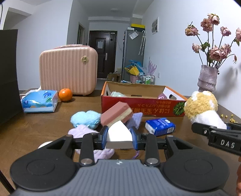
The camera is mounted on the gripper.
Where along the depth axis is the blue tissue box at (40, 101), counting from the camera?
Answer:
Approximately 32.6 cm.
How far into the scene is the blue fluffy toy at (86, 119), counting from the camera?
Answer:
Approximately 27.9 cm.
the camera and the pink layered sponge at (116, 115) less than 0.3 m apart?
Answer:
Yes.
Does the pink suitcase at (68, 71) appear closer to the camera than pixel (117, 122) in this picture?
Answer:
No.
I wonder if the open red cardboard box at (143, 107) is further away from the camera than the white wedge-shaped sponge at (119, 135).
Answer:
Yes.
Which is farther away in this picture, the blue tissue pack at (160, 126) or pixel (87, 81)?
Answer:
Pixel (87, 81).
